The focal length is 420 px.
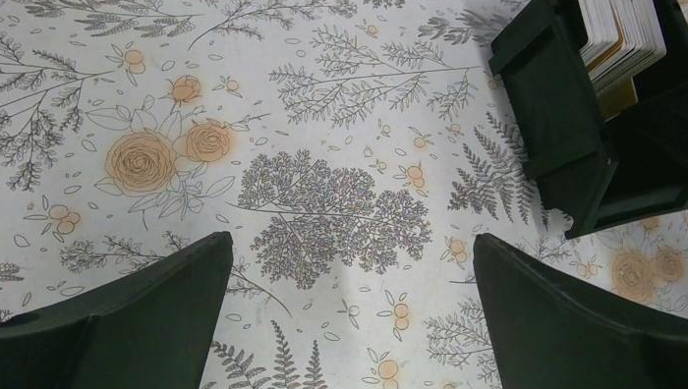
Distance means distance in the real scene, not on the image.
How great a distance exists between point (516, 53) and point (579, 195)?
114 mm

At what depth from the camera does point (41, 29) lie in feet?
0.879

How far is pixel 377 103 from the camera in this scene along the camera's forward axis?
310mm

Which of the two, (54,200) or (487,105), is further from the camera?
(487,105)

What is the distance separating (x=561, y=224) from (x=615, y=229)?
52 mm

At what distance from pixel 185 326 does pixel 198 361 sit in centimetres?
1.5

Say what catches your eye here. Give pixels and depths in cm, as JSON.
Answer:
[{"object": "black box", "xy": [550, 115], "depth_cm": 29.2}]

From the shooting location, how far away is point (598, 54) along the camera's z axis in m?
0.273

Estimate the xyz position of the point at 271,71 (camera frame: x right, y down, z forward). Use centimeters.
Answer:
(-5.0, -8.7, 29.7)

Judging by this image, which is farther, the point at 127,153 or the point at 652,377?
the point at 127,153

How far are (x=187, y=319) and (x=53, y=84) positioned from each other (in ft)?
0.739

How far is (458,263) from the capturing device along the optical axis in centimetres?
29.3

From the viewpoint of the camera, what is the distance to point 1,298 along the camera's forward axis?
0.228 m

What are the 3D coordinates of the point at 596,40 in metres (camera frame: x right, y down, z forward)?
(0.159, -0.097, 0.257)

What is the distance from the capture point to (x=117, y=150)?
0.854ft

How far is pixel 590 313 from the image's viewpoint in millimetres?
77

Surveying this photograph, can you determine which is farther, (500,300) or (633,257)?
(633,257)

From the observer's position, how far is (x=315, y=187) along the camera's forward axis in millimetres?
283
